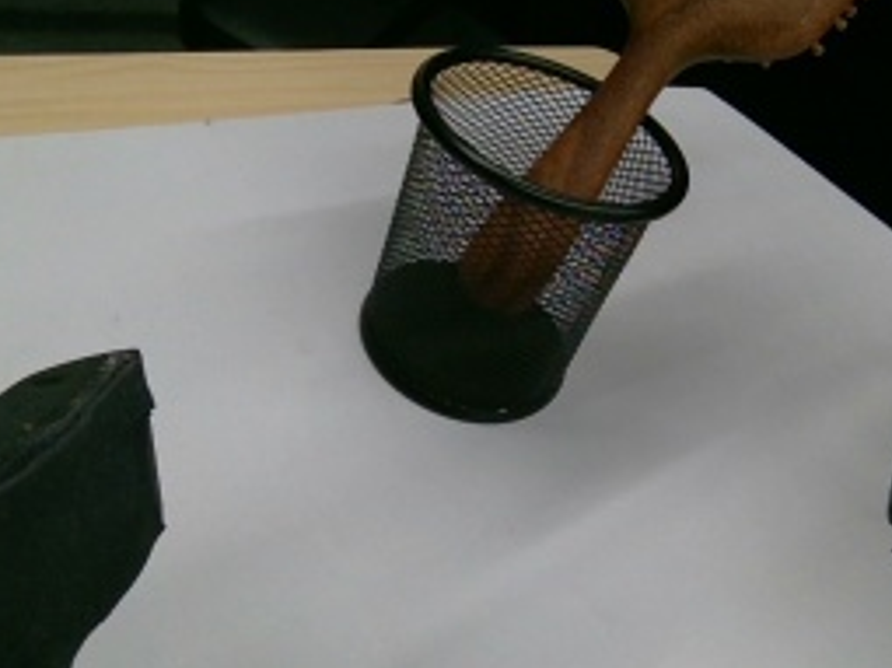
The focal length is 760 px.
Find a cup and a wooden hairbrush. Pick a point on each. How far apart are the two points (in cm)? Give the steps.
Cup: pixel (477, 358), depth ≈ 25.7 cm
Wooden hairbrush: pixel (715, 8), depth ≈ 23.5 cm
Offset in the image plane ≈ 13.1 cm
Depth offset = 25.7 − 23.5 = 2.2 cm
Total distance = √(offset in the image plane² + depth offset²) = √(13.1² + 2.2²) = 13.3 cm
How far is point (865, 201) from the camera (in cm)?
61.5
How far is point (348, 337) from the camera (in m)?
0.29
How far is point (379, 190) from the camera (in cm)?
35.5
